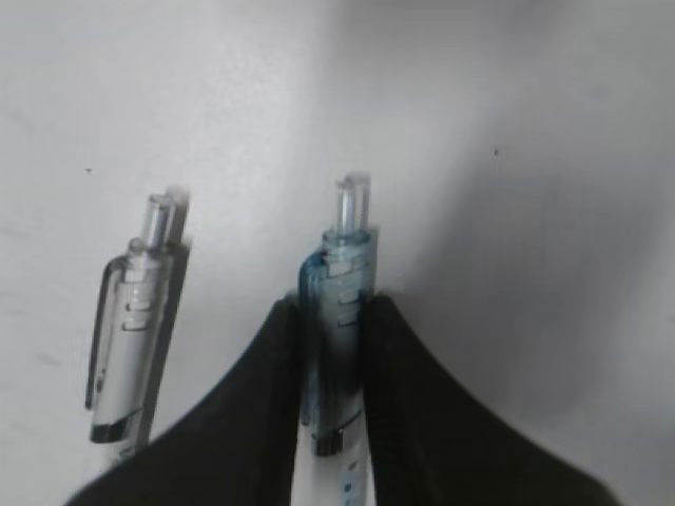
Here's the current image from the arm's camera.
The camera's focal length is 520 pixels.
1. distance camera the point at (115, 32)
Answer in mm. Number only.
95
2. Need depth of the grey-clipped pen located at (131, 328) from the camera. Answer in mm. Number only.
111
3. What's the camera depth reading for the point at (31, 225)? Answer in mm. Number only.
108
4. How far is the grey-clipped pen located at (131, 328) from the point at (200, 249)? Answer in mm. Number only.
23
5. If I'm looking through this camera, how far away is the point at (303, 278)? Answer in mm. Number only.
107
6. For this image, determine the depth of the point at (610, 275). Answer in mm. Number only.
105
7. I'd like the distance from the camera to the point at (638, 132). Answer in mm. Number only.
97
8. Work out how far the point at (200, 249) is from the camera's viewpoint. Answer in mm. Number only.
107
